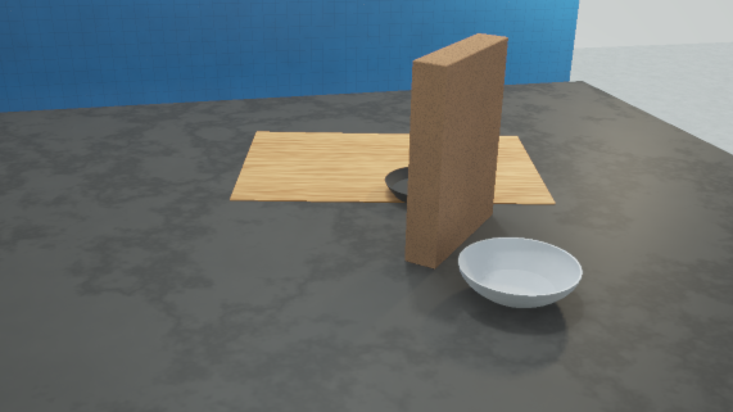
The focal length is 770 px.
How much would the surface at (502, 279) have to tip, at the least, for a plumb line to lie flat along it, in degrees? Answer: 90
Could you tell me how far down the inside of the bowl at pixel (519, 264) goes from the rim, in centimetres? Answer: 2.4
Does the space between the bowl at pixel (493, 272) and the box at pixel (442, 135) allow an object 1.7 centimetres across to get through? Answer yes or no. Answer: yes
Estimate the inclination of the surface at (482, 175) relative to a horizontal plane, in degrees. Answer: 90
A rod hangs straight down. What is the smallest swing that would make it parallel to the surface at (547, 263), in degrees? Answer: 45
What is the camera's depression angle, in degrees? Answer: 24
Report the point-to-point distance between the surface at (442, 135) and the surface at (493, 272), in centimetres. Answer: 14.2
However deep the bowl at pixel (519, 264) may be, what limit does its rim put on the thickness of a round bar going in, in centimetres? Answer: 10.8
